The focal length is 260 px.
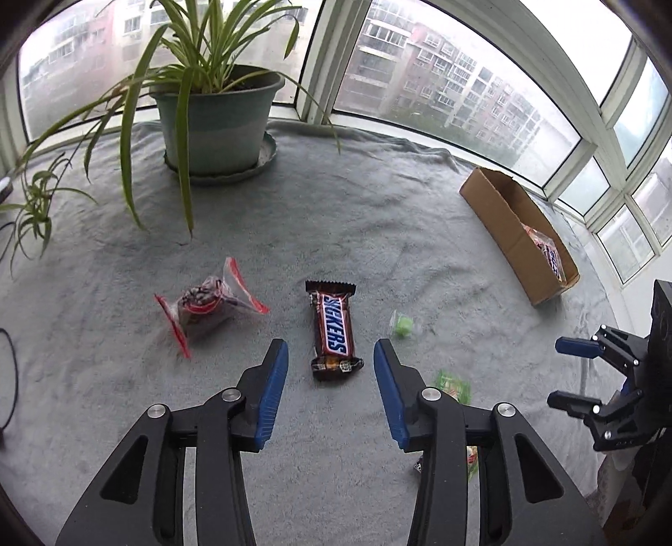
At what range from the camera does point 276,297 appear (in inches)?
8.17

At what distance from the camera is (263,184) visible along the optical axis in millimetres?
277

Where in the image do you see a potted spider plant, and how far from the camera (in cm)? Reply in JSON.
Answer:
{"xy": [219, 114], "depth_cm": 18.3}

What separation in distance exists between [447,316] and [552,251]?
0.257 m

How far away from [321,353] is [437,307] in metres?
0.137

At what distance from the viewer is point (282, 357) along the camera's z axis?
4.04 inches

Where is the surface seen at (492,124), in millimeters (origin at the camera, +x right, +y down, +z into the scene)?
(395, -380, 459)

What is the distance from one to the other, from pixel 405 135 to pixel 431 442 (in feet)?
1.742

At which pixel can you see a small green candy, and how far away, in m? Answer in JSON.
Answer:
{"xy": [403, 324], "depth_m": 0.221}

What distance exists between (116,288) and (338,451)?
0.221 metres

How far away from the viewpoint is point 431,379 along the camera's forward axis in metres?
0.204

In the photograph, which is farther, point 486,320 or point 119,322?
point 486,320

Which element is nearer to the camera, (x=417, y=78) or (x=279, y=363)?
(x=279, y=363)

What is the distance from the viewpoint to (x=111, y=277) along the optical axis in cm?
16.8

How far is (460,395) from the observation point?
0.651ft

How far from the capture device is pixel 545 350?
0.876 feet

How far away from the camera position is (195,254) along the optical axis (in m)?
0.207

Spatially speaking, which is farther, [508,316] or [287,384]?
[508,316]

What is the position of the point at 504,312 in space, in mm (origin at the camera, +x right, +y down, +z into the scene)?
(222, 42, 278)

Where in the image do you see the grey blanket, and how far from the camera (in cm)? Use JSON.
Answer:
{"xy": [378, 235], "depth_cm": 28.1}
